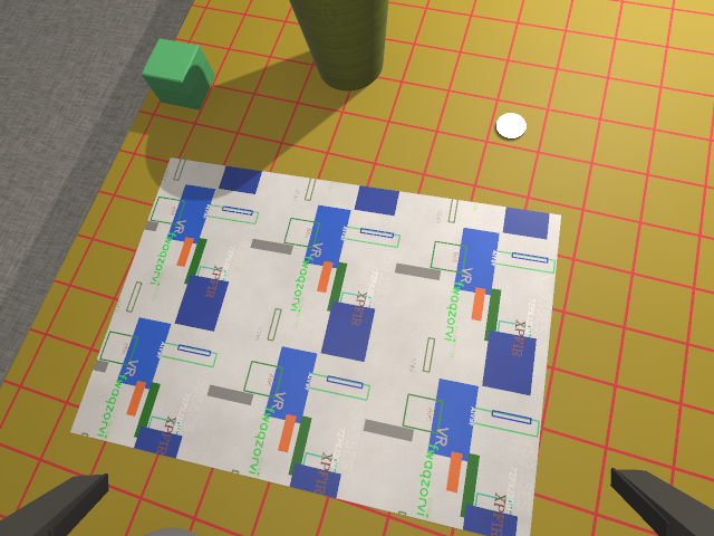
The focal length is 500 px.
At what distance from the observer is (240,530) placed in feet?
0.994

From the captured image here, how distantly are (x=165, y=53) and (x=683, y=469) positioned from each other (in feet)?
1.472

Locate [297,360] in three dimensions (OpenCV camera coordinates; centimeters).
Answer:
(-4.0, 6.1, 33.2)

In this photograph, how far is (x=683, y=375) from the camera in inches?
12.08

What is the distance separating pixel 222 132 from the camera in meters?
0.396

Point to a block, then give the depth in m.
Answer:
(179,74), 0.375 m

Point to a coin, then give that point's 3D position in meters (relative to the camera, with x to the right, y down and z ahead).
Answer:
(510, 126), at (0.114, -0.105, 0.371)

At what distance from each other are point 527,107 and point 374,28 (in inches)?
5.11

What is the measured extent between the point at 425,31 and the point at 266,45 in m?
0.133

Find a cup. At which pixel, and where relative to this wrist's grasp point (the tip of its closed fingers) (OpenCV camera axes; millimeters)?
(345,39), offset (-8, -201, 228)

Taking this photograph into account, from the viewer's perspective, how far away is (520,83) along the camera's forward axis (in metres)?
0.385

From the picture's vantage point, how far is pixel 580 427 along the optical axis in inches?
11.94

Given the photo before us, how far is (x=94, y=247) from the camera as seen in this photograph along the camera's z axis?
0.374 m

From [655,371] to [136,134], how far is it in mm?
413

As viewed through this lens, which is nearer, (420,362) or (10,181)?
(420,362)

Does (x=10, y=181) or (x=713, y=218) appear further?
(x=10, y=181)

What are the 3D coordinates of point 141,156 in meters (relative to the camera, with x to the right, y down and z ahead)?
(-0.172, -0.088, 0.396)

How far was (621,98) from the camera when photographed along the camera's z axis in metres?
0.372

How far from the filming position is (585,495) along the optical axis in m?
0.291

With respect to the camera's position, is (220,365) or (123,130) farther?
(123,130)
